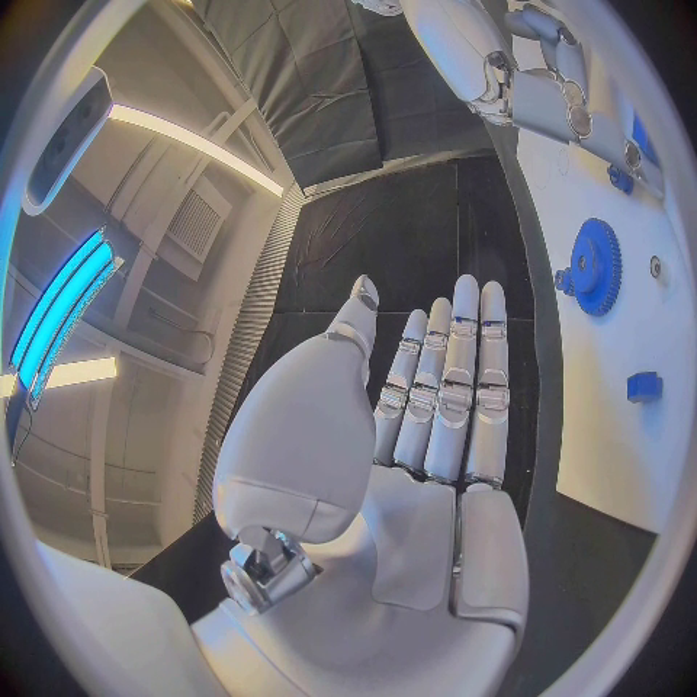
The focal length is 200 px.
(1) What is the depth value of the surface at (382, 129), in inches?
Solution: 34.7 in
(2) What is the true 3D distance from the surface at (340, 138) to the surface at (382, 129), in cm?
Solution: 25.2 cm
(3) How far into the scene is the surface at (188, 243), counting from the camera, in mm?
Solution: 1418 mm
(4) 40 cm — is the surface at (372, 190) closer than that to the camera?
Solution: no
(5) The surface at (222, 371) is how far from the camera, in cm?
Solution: 132.4 cm
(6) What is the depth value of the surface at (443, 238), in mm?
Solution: 726 mm
